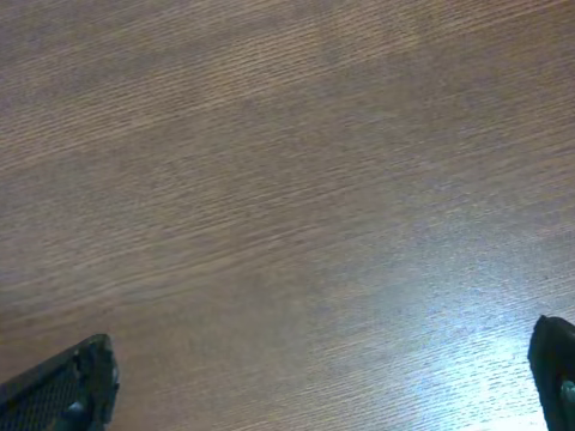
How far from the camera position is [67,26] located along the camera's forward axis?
0.245 meters

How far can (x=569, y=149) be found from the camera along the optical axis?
239mm

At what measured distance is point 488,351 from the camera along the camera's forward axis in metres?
0.248

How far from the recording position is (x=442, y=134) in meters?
0.241

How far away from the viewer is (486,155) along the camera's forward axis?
0.241m

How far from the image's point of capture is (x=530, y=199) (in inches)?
9.52

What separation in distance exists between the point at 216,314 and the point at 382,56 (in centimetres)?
19.4

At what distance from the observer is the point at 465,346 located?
0.248 metres

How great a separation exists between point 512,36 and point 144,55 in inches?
9.10

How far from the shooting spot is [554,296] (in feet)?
0.803

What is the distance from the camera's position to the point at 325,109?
243 mm

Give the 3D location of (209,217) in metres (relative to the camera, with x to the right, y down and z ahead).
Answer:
(-0.049, 0.001, 0.248)

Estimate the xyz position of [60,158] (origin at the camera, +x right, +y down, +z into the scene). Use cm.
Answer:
(-14.3, -3.6, 24.9)

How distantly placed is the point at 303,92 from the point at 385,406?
0.686 ft

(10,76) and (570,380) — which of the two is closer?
(570,380)

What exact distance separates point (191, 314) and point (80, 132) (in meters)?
0.134

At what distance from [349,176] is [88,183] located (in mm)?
165

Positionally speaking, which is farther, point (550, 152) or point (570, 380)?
point (550, 152)

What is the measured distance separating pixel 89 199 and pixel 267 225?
114mm

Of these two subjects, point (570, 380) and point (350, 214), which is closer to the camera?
point (570, 380)

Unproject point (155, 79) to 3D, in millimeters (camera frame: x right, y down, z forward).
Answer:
(-82, -85, 245)
